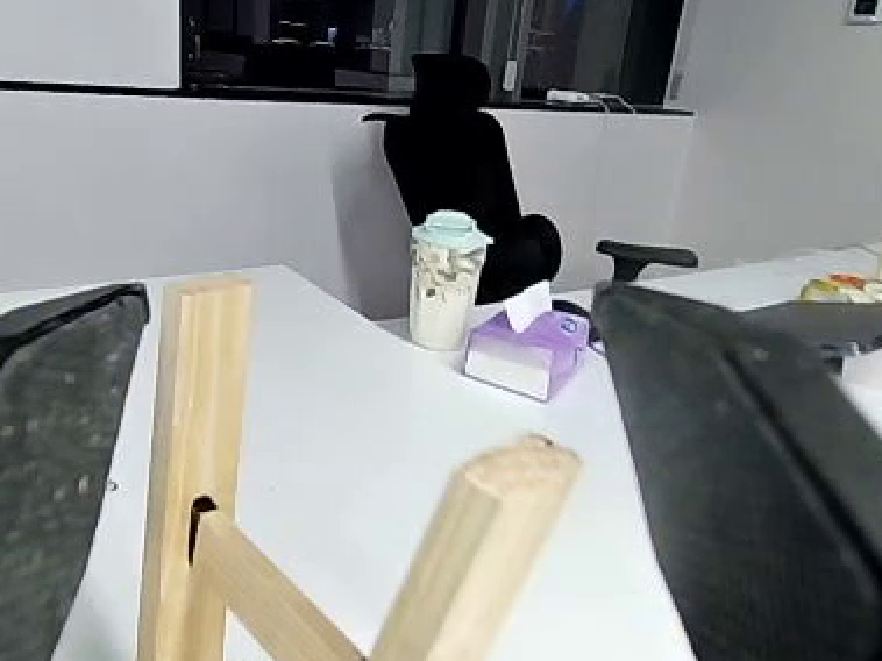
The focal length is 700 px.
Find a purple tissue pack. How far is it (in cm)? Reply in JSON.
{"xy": [531, 361], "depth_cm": 72.4}
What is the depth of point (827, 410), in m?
0.063
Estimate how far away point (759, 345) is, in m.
0.072
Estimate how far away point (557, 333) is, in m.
0.746
